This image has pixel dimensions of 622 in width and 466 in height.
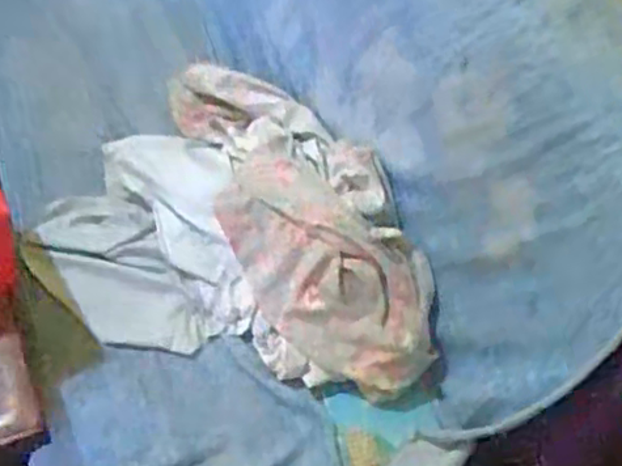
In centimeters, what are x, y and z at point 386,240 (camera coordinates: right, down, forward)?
(10.8, 1.0, 111.6)

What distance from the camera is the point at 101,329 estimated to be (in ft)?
3.884

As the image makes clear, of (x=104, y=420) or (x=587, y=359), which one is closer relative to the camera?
(x=587, y=359)

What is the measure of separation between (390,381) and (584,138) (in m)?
0.445

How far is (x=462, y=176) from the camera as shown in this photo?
3.319ft

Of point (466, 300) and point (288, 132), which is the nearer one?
point (466, 300)

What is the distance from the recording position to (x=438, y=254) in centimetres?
108.6

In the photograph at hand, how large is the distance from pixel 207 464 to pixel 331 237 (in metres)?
0.347

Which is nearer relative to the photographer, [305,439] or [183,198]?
[305,439]

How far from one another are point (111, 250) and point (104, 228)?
0.150 ft

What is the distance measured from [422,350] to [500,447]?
164 mm

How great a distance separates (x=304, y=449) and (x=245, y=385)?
0.132m

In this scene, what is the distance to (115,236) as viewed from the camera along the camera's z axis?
1.253 meters

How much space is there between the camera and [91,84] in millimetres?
1590

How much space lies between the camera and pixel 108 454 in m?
1.043

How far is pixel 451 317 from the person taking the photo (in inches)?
41.98

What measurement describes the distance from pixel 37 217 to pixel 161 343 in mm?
320

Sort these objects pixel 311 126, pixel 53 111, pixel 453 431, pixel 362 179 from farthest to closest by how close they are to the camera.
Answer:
pixel 53 111, pixel 311 126, pixel 362 179, pixel 453 431

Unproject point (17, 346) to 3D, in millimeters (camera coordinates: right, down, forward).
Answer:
(-383, 148, 1041)

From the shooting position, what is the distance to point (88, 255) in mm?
1250

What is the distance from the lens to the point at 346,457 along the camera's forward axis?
1050 millimetres

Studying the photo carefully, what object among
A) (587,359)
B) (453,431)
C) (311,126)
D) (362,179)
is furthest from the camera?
(311,126)

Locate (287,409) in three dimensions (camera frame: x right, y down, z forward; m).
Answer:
(-0.033, 0.246, 1.101)
